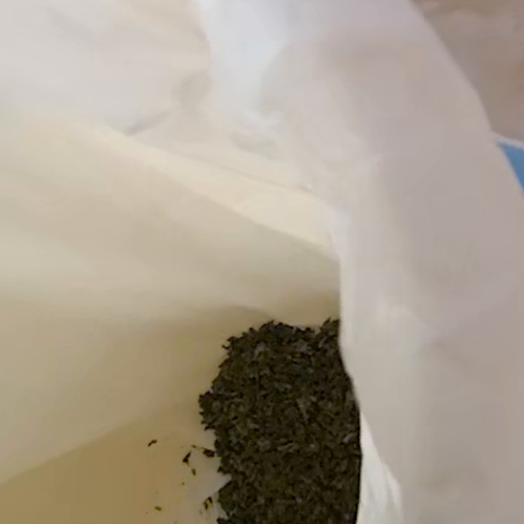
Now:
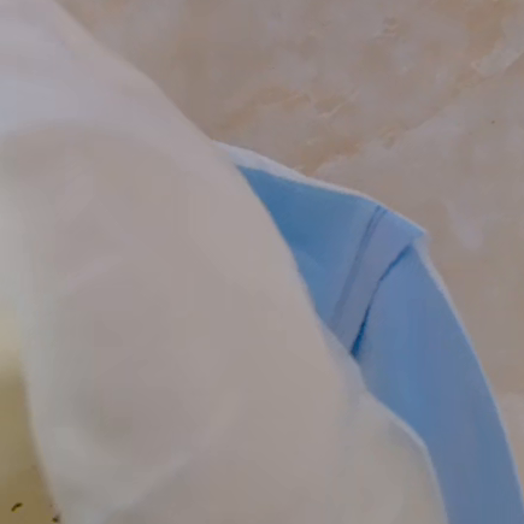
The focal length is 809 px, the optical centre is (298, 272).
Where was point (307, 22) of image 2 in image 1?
out of view
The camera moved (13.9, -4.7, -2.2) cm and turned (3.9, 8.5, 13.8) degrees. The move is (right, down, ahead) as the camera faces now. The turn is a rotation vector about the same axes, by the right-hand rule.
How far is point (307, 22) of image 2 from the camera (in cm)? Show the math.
Match in image 1: out of view, so can't triangulate
Depth by eye ≈ 39.6 cm
